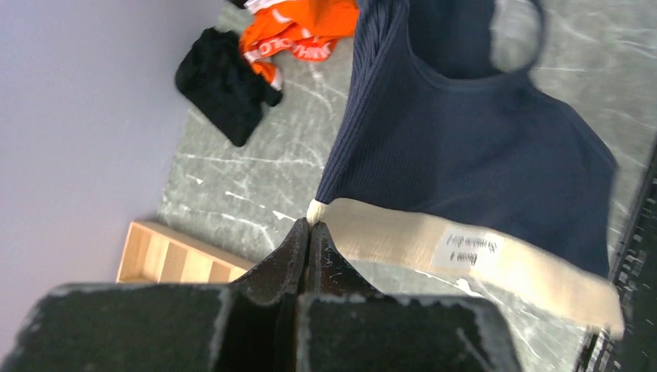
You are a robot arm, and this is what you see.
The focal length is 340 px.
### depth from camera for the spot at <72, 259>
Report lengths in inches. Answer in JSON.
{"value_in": 22.4}

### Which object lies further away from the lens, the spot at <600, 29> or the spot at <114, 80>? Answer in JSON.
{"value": "spot at <114, 80>"}

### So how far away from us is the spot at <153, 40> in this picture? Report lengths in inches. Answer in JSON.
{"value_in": 22.5}

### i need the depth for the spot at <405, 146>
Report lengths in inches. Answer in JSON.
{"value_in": 7.1}

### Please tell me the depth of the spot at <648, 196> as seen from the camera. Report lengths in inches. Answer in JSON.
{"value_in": 13.5}

